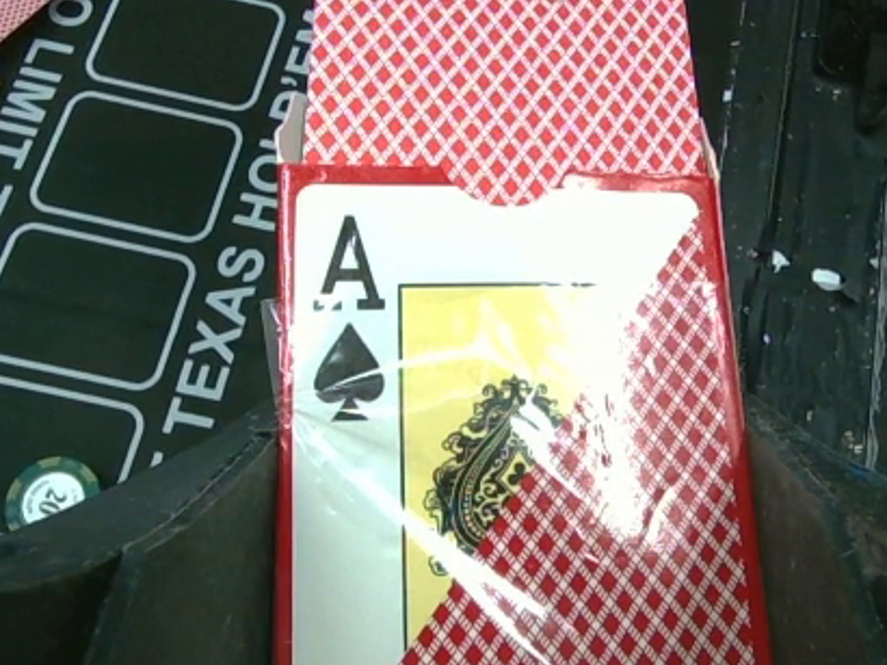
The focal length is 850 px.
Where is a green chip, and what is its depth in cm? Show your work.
Position in the image: (59, 484)
Endpoints: (6, 506), (88, 468)
Apparent size = sqrt((88 - 6)^2 + (506 - 468)^2) = 90 px
Real size: about 3.7 cm
Depth = focal length * real size / apparent size = 850 * 3.7 / 90 = 34.9 cm
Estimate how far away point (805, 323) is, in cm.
46.4
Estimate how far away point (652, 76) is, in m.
0.135
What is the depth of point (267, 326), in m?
0.422
